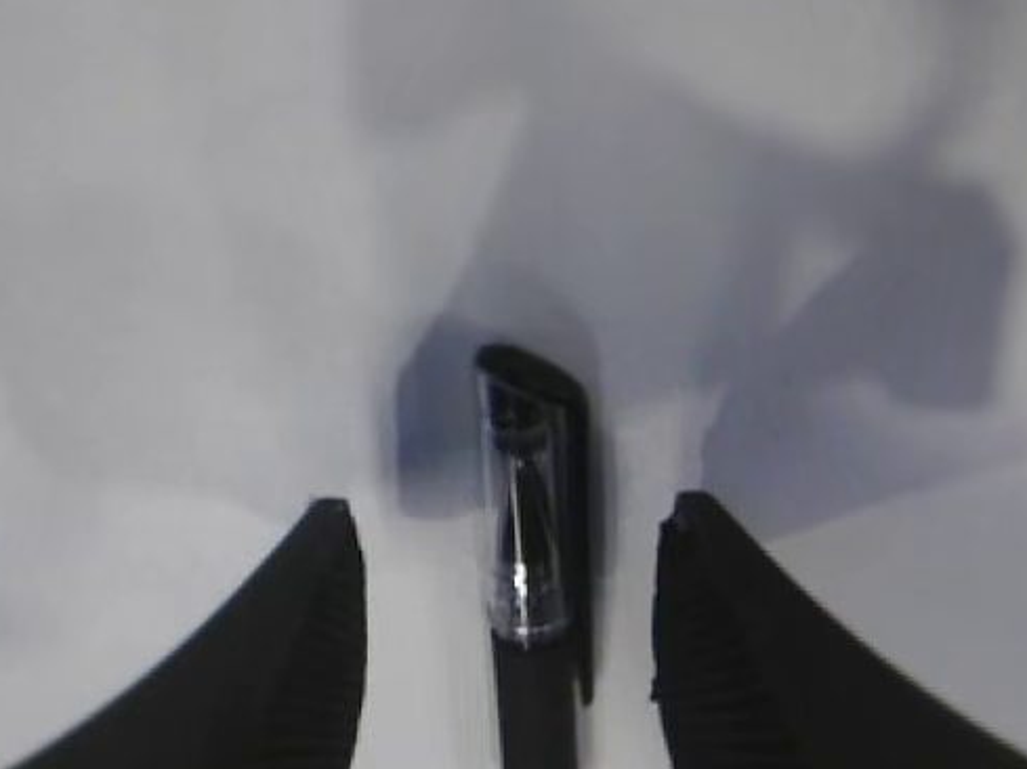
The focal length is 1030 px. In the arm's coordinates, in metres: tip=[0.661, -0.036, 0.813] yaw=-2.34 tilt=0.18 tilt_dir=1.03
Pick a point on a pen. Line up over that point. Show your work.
Pen: at (536, 578)
Going straight down, the gripper lands at: (506, 512)
Offset right in the picture ≈ 0.003 m
Offset up in the picture ≈ -0.009 m
Picture right, in the arm's axes = (cos(yaw), sin(yaw)) = (cos(-2.34), sin(-2.34)) = (-0.696, -0.718)
Picture up, in the arm's axes = (-sin(yaw), cos(yaw)) = (0.718, -0.696)
Move = offset right × picture right + offset up × picture up = 0.003 × (-0.696, -0.718) + (-0.009) × (0.718, -0.696) = (-0.009, 0.004) m
New position = tip + move = (0.661, -0.036) + (-0.009, 0.004) = (0.652, -0.032) m
Length of the move = √((-0.009)² + 0.004²) = 0.010 m
Lined up before moving (within 0.02 m)? 0.010 < 0.02, so yes
